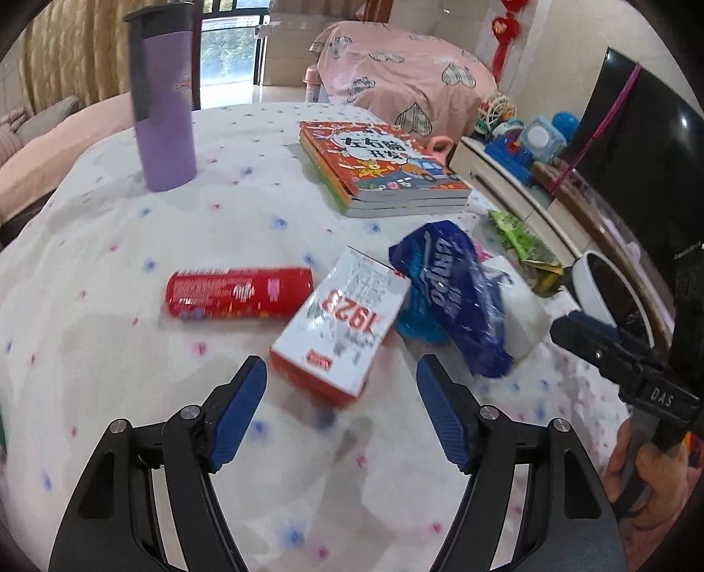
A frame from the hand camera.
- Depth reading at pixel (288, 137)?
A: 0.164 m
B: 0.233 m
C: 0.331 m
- C
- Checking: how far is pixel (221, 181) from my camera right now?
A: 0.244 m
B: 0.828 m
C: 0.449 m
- A
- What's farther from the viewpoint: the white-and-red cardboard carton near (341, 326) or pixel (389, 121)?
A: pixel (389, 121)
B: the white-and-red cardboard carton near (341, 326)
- A
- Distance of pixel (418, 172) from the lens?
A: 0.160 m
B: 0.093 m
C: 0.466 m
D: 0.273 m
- D
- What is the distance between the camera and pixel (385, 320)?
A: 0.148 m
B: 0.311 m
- A
